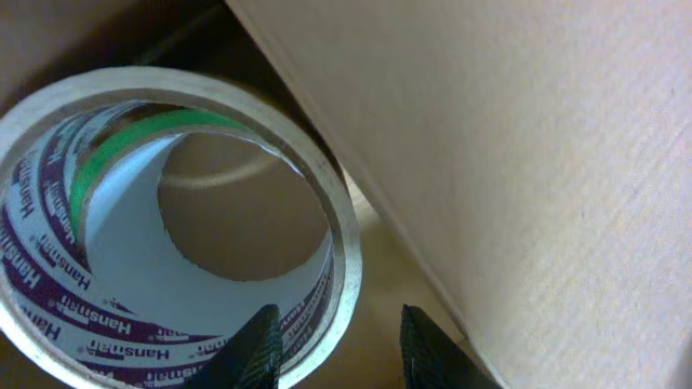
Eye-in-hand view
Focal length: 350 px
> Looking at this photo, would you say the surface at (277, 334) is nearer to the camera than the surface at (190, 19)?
Yes
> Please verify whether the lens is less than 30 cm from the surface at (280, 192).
Yes
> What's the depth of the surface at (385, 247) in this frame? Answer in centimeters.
About 16.7 cm
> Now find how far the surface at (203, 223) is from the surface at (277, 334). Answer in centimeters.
About 8.6 cm
